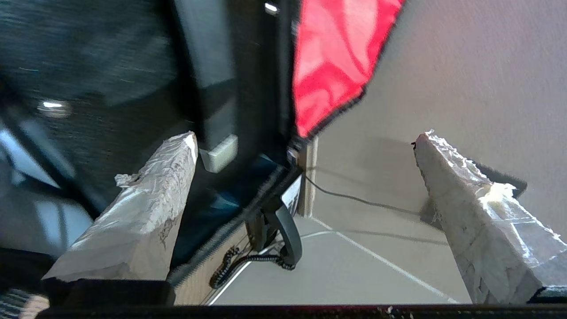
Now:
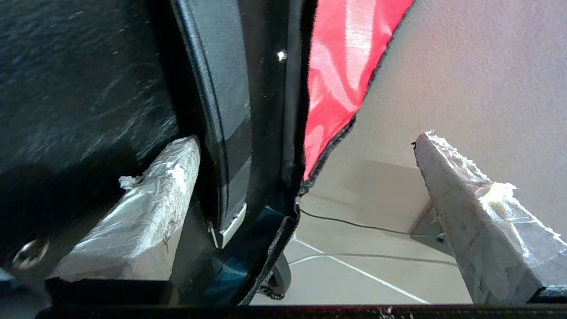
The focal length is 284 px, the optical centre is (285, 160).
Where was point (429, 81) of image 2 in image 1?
[438, 54]
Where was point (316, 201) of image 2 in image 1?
[328, 177]
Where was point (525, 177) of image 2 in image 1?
[537, 159]
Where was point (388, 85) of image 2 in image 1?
[399, 58]
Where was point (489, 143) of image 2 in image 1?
[498, 120]
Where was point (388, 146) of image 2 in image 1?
[397, 122]
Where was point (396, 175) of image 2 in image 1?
[405, 151]
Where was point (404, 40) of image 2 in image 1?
[414, 11]
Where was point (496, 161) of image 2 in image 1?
[505, 139]
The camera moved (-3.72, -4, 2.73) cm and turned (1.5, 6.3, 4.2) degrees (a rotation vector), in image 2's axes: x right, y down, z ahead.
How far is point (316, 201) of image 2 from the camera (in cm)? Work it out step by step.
Same point in image 1: (328, 177)
Lens distortion: small
Without the rotation = (328, 177) rotated by (-1.5, -6.3, -4.2) degrees = (298, 182)
Disparity in y = 182 - 201 = -19 px
Pixels from centre = 182 - 160 = 22 px
Depth = (focal length * move down - pixels from centre * move ahead) / disparity = (284 * (-4) - 22 * 2.73) / (-19) = (-1136 - 60.06) / (-19) = -1196.06 / (-19) = 63.0 cm
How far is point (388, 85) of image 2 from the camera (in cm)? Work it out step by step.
Same point in image 1: (399, 58)
Lens distortion: small
Without the rotation = (399, 58) rotated by (-1.5, -6.3, -4.2) degrees = (356, 63)
Disparity in x = 356 - 388 = -32 px
Pixels from centre = 356 - 285 = 71 px
Depth = (focal length * move right - pixels from centre * move ahead) / disparity = (284 * (-3.72) - 71 * 2.73) / (-32) = (-1056.48 - 193.83) / (-32) = -1250.31 / (-32) = 39.1 cm
